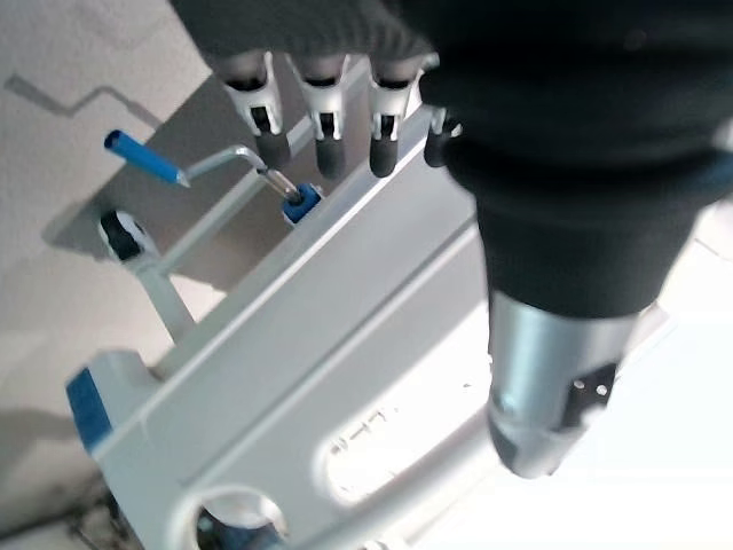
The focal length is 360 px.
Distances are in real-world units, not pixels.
The distance from the point at (568, 370) to the point at (105, 202) is 34.1 in.
The z-distance from the camera to the point at (221, 36) is 3.3 in.
The distance of the point at (559, 245) from the point at (600, 257) is about 0.3 in.
The depth of the point at (420, 83) is 2.8 in.
